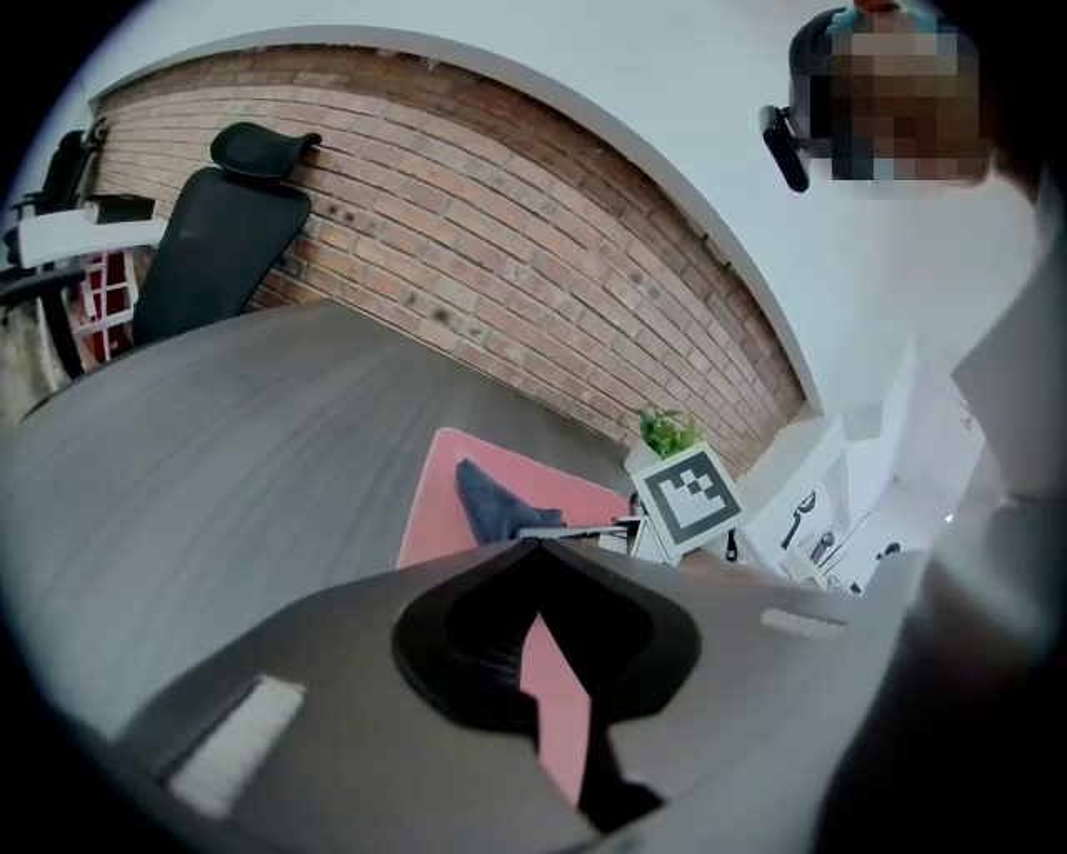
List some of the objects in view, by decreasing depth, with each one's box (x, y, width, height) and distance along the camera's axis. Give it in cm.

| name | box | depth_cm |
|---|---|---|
| green potted plant | [624, 404, 76, 70] | 64.0 |
| dark blue cloth | [457, 459, 107, 86] | 24.8 |

